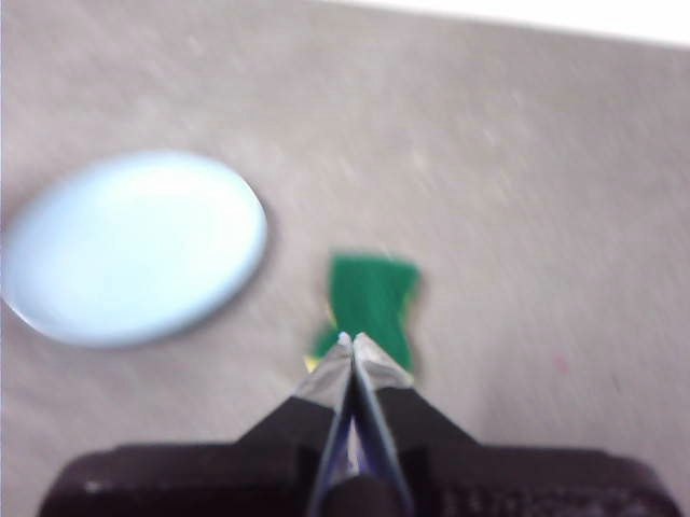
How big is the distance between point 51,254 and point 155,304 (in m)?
0.11

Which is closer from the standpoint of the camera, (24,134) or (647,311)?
(647,311)

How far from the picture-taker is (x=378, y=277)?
14.21 inches

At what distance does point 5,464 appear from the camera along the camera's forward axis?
1.015ft

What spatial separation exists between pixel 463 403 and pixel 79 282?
0.31 metres

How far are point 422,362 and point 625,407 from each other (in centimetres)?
13.8

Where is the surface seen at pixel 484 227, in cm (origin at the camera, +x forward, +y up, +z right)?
(43.8, 2.6, 11.8)

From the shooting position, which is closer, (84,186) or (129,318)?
(129,318)

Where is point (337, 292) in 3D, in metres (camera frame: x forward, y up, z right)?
(0.353, -0.026, -0.011)

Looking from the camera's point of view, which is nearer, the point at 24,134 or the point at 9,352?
the point at 9,352

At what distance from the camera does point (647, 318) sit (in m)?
0.38

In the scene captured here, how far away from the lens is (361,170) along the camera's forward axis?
491 mm

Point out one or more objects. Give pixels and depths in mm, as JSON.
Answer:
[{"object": "plate", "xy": [130, 246], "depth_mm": 419}, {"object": "sponge", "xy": [372, 303], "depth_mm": 349}]

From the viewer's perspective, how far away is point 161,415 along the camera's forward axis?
33.0 cm

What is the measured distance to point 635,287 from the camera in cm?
39.3

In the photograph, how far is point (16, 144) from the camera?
0.52 m

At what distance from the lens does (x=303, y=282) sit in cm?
40.1

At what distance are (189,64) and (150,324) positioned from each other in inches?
15.66
